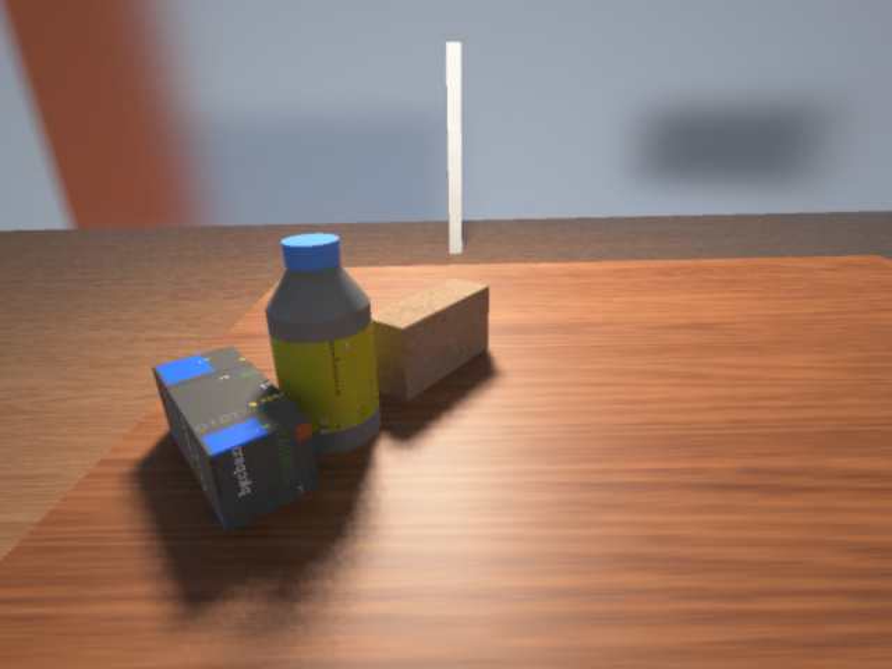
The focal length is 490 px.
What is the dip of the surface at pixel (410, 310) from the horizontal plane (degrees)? 0 deg
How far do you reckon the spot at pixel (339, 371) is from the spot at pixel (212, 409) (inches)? 2.6 inches
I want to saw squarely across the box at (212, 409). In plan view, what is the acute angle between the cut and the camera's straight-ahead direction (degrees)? 50 deg
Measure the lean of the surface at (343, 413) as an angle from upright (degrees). 0 deg
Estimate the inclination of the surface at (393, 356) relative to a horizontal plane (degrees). 90 deg
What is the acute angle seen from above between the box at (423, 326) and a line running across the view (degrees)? 54 deg
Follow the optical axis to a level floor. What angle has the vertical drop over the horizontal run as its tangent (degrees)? 24 deg
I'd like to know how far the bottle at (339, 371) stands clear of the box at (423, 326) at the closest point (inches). 0.7 inches
